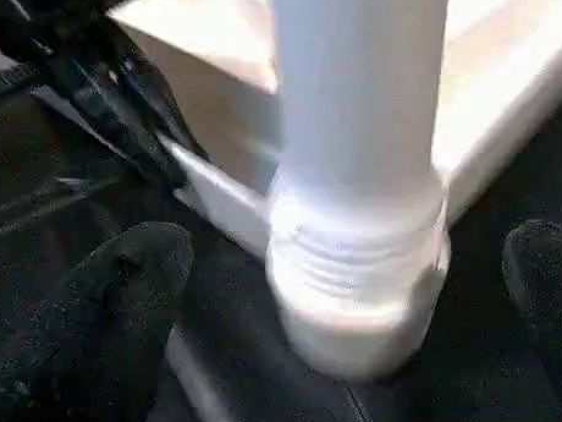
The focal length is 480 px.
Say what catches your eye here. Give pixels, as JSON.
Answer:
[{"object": "leg", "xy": [357, 82]}]

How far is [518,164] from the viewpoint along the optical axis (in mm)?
233

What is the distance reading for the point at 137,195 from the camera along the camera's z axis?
240 millimetres

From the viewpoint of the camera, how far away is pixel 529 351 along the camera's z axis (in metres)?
0.17

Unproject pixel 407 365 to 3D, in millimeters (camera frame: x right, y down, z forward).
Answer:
(45, 54, 168)

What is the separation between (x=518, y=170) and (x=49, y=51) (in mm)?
221

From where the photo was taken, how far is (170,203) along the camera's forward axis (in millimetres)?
234

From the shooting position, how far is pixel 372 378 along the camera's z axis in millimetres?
165

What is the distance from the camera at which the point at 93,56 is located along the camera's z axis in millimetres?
208

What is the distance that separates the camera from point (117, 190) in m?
0.24

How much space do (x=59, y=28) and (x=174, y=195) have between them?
0.282ft

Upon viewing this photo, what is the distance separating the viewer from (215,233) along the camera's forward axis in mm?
218

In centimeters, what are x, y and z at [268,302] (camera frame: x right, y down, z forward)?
(-0.5, 3.6, 19.1)
